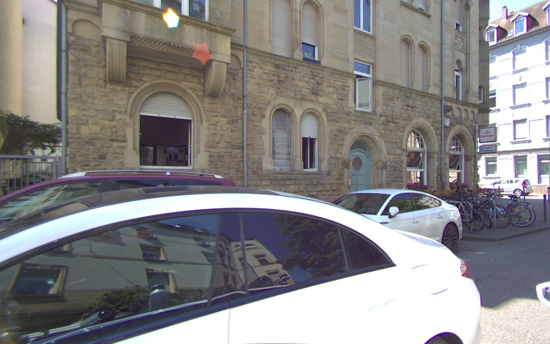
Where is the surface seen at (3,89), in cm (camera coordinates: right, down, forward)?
(-1169, -347, 1202)

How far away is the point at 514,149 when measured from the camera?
29.6 meters

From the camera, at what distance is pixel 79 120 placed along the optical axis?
666 centimetres

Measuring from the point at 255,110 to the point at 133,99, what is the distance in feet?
11.4

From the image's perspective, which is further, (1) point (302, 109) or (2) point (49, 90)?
(2) point (49, 90)

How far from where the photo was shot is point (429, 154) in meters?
13.9

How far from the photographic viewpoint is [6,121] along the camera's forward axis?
10.5m

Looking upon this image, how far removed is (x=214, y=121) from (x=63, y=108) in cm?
357

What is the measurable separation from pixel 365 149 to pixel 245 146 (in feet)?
18.9

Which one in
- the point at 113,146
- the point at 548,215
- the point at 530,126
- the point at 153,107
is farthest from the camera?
the point at 530,126

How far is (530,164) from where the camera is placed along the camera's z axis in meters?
28.5

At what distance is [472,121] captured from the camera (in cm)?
1584

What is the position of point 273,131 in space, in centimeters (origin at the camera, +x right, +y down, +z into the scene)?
(-11, -140, 957)

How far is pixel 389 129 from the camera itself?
12249 mm

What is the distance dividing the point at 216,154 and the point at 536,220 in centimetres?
1085

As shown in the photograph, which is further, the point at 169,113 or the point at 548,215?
the point at 548,215

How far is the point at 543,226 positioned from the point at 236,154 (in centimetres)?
1019

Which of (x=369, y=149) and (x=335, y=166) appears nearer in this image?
(x=335, y=166)

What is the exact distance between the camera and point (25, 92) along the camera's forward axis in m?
18.1

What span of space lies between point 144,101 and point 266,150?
377 centimetres

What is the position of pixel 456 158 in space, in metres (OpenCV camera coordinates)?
(10.15, -0.87, 15.94)

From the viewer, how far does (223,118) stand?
8.49 metres

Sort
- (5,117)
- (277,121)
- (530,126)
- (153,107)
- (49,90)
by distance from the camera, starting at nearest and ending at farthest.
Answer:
(153,107)
(277,121)
(5,117)
(49,90)
(530,126)
